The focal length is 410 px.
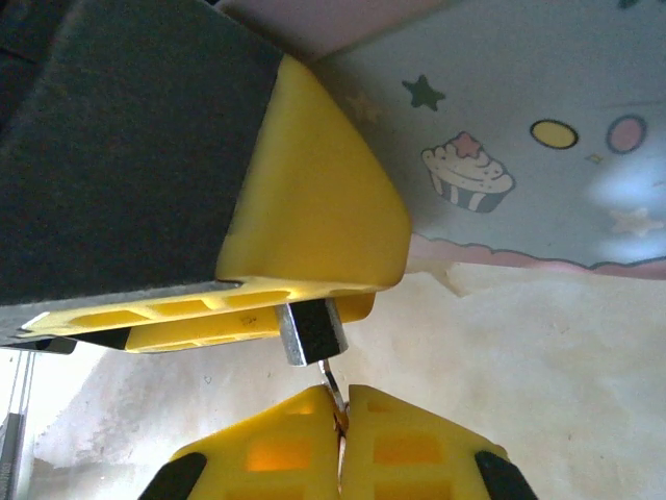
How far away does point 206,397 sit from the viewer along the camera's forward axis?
194mm

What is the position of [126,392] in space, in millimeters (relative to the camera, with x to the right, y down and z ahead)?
(-132, 88, 260)

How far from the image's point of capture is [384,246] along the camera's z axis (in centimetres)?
7.3

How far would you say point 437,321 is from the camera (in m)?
0.126

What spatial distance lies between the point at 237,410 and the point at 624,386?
140mm

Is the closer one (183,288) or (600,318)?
(183,288)

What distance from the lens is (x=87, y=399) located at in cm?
30.3

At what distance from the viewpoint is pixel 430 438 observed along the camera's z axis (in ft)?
0.228

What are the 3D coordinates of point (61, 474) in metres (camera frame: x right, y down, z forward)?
(-0.182, 0.148, 0.272)

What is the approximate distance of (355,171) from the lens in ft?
0.221

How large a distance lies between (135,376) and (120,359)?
0.042 metres

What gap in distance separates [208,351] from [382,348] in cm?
11.3

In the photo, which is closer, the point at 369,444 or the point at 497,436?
the point at 369,444

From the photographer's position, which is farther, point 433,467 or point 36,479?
point 36,479

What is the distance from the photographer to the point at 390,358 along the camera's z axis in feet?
0.432

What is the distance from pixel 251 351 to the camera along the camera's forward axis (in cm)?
18.6

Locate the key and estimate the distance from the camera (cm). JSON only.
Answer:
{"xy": [334, 388], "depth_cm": 8.7}

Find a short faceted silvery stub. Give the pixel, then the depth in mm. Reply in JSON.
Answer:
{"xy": [310, 331], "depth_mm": 75}
